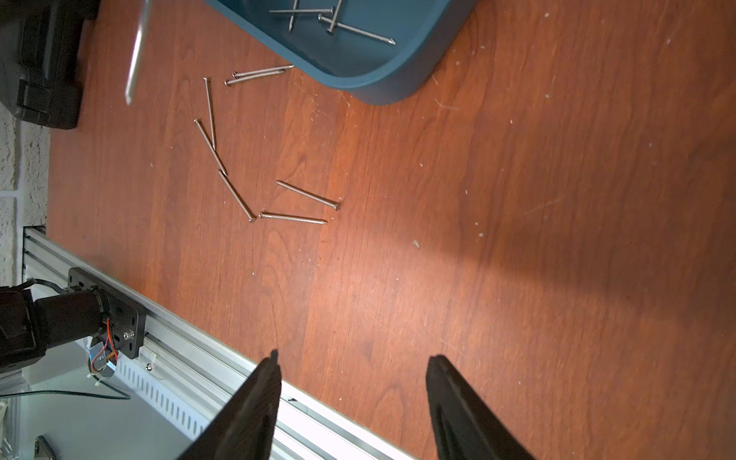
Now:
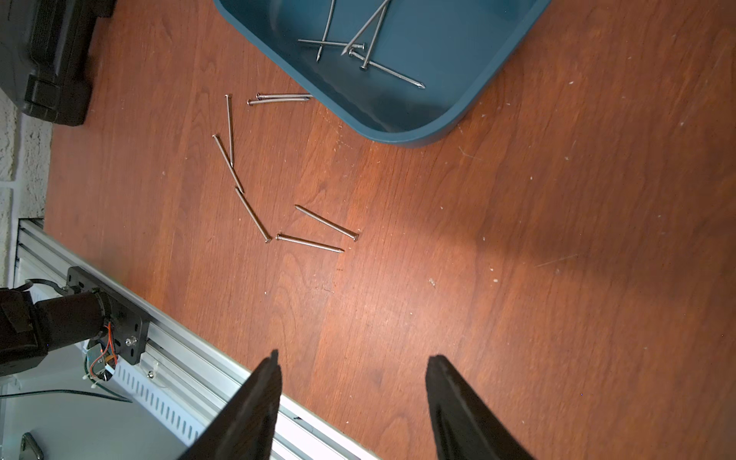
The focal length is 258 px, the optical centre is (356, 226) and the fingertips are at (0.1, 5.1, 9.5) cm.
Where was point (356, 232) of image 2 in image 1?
[338, 201]
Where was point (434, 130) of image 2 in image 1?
[397, 67]
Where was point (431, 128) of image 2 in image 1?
[393, 66]
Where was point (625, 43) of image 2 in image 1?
out of view
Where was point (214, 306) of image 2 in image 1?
[205, 292]
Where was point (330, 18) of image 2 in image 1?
out of view
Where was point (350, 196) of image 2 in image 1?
[329, 165]
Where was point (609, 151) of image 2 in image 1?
[591, 82]
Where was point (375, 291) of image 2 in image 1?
[360, 259]
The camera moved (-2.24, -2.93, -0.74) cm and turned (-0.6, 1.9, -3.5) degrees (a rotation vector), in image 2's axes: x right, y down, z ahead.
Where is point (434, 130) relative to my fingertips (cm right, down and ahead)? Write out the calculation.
Same point in image 1: (397, 67)
Lens distortion: small
Without the rotation = (397, 67) rotated by (0.6, -1.9, 3.5) degrees = (398, 67)
Disparity in y = 67 - 130 = -63 px
Pixels from centre = 67 - 226 = -159 px
Depth = (focal length · move down - pixels from centre · move ahead) / disparity = (258 · (-2.93) - (-159) · (-0.74)) / (-63) = (-755.94 - 117.66) / (-63) = -873.6 / (-63) = 13.9 cm
Right of the camera ≈ 4.2 cm
Down from the camera ≈ -4.8 cm
Offset = (right, down, depth) - fingertips = (4.2, -4.8, 13.9) - (0.1, 5.1, 9.5) = (4.1, -9.9, 4.4) cm
Between the fingers? no
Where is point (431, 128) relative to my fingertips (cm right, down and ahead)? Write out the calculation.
Same point in image 1: (393, 66)
Lens distortion: small
Without the rotation = (393, 66) rotated by (0.6, -1.9, 3.5) degrees = (394, 65)
Disparity in y = 65 - 128 = -63 px
Pixels from centre = 65 - 226 = -161 px
Depth = (focal length · move down - pixels from centre · move ahead) / disparity = (258 · (-2.93) - (-161) · (-0.74)) / (-63) = (-755.94 - 119.14) / (-63) = -875.08 / (-63) = 13.9 cm
Right of the camera ≈ 4.1 cm
Down from the camera ≈ -4.9 cm
Offset = (right, down, depth) - fingertips = (4.1, -4.9, 13.9) - (0.1, 5.1, 9.5) = (4.0, -10.0, 4.4) cm
Between the fingers? no
